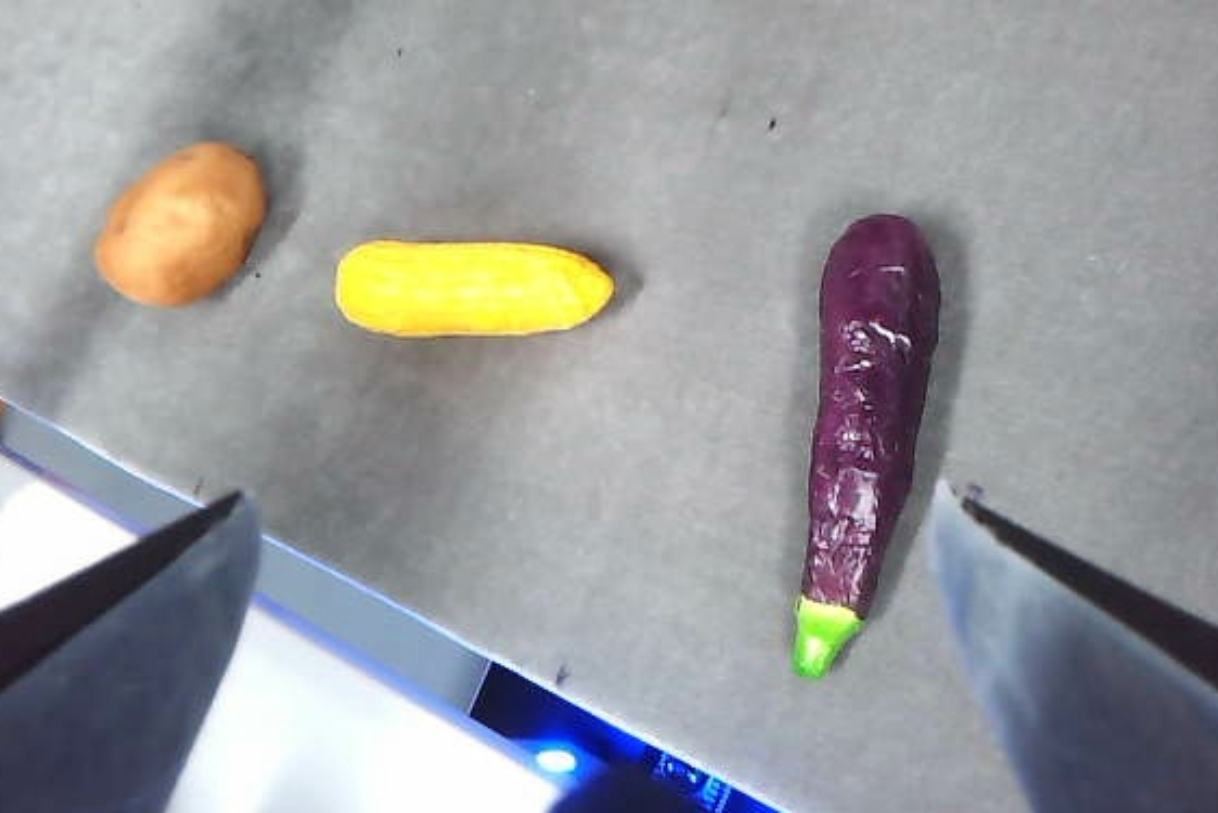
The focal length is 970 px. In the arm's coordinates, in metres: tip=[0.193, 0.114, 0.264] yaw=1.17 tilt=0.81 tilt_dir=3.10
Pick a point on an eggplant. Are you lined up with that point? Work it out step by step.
Eggplant: at (872, 406)
Spot straight below the gripper: (838, 638)
Error right in the image ~ 0.020 m
Error up in the image ~ 0.075 m
Image right, in the arm's axes = (cos(yaw), sin(yaw)) = (cos(1.17), sin(1.17)) = (0.390, 0.921)
Image up, in the arm's axes = (-sin(yaw), cos(yaw)) = (-0.921, 0.390)
Move = error right * image right + error up * image up = 0.020 * (0.390, 0.921) + 0.075 * (-0.921, 0.390) = (-0.061, 0.048) m
Goal = tip + move = (0.193, 0.114) + (-0.061, 0.048) = (0.132, 0.162) m
Distance to move = sqrt((-0.061)**2 + 0.048**2) = 0.078 m
Lined up (within 0.02 m)? 0.078 >= 0.02, so no
